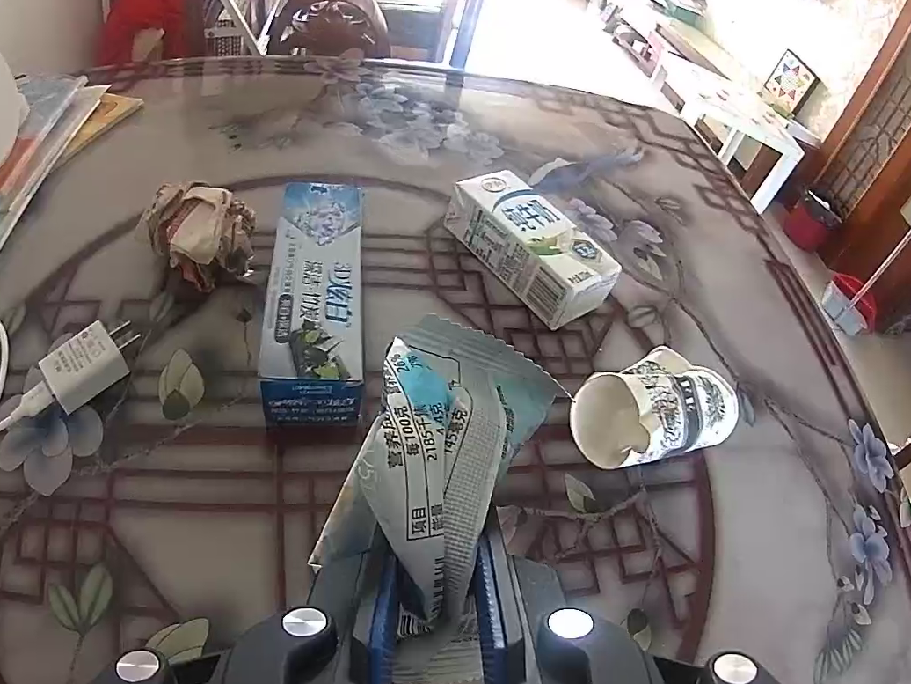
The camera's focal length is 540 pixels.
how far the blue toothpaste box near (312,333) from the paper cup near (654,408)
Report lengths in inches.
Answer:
6.7
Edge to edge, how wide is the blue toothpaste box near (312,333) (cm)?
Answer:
4.6
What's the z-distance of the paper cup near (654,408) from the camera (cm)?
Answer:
25.3
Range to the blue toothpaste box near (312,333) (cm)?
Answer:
24.6
